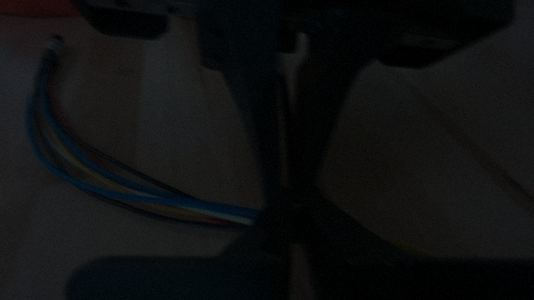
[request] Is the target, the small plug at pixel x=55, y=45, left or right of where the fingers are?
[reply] left
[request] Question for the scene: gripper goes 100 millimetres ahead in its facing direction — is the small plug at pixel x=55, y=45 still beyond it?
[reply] Yes.
